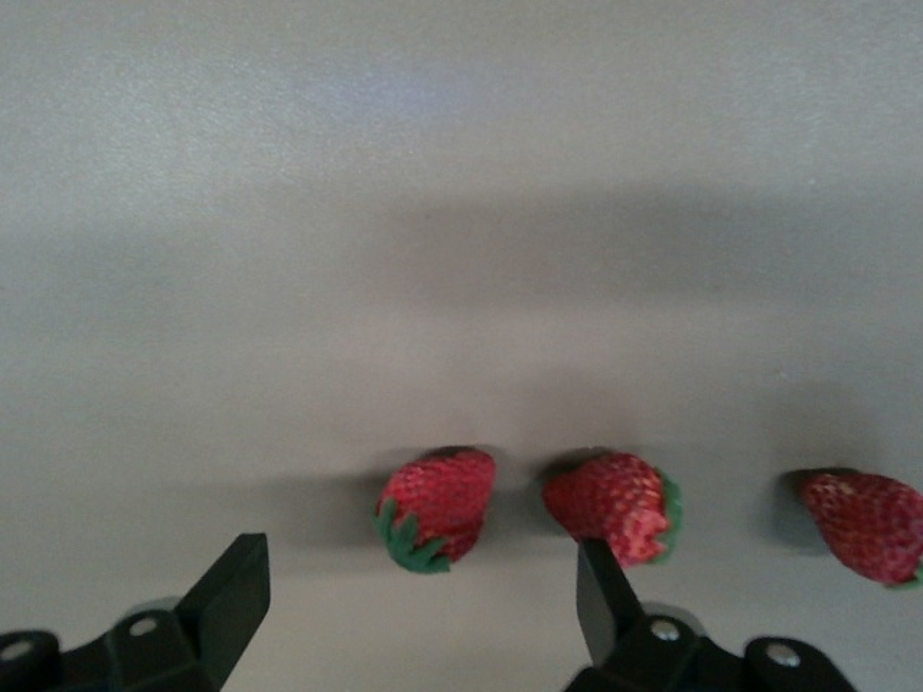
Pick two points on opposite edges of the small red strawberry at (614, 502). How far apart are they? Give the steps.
Actual span ≈ 3.5 cm
Edge pixels: (564, 474), (676, 538)
Apparent span = √((676 − 564)² + (538 − 474)²) = 129 px
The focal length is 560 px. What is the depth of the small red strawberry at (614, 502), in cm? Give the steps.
Distance = focal length × actual span / apparent span = 560 × 3.5 / 129 = 15.2 cm
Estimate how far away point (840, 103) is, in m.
0.144
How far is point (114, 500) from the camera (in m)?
0.182
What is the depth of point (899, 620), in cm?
19.1
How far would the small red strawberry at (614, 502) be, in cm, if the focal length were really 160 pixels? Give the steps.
Distance = focal length × actual span / apparent span = 160 × 3.5 / 129 = 4.3 cm
